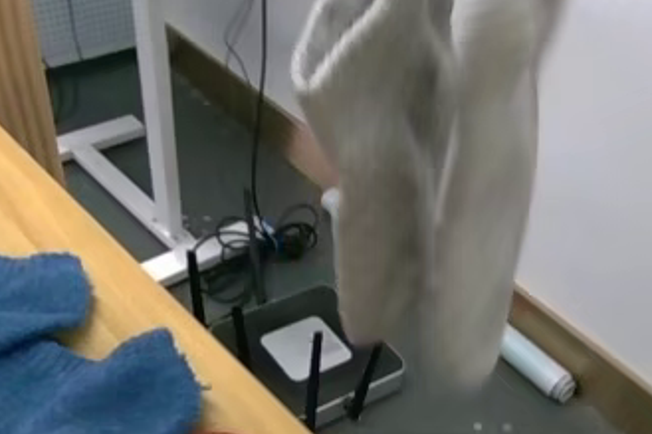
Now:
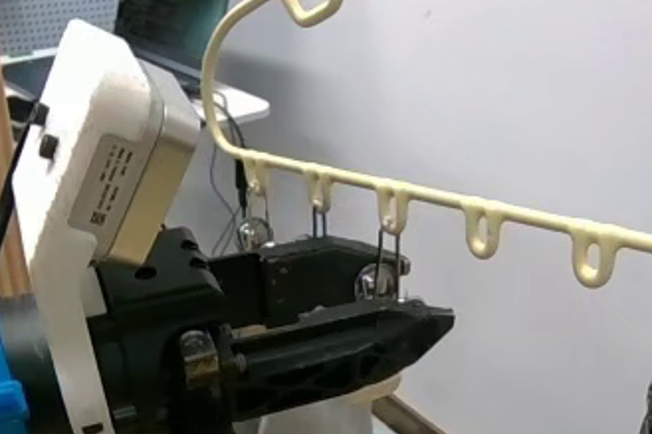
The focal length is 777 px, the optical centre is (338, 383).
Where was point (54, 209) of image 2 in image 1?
out of view
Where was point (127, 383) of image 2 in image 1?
moved
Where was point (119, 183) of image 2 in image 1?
out of view
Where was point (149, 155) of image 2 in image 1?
out of view
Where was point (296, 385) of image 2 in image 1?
moved
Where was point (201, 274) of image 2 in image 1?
moved
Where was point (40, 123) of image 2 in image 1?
out of view
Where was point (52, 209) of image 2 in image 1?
out of view
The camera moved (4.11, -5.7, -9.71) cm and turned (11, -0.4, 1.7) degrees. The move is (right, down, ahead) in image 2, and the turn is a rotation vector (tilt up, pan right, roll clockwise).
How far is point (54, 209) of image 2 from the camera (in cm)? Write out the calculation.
Same point in image 1: out of view, so can't triangulate
Depth by eye ≈ 17.0 cm
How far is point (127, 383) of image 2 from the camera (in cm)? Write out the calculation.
Same point in image 1: it moved, so can't triangulate
Depth by eye ≈ 19.9 cm
